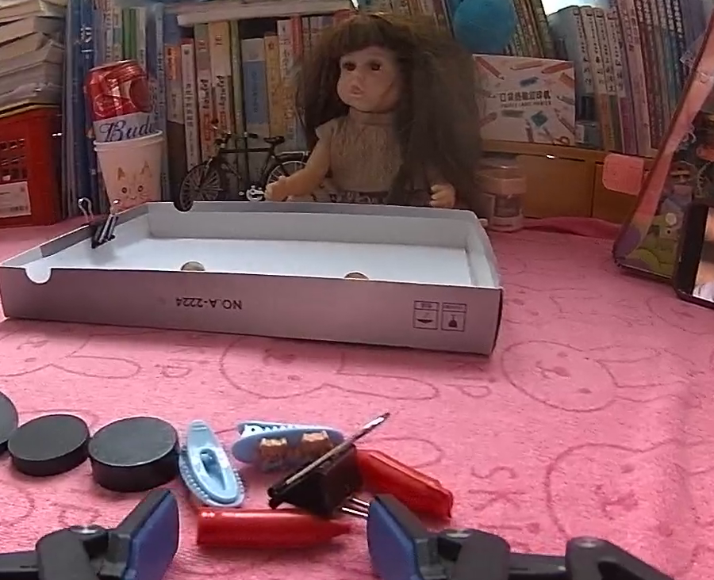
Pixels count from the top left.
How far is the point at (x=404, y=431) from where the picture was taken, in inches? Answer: about 9.1in
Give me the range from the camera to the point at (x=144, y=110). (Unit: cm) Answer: about 59.6cm
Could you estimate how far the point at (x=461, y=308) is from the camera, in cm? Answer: about 29.5cm
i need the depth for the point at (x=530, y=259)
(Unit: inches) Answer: about 19.7in
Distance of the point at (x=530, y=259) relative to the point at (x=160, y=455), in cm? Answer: about 39.0cm
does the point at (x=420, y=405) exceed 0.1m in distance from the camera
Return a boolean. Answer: true
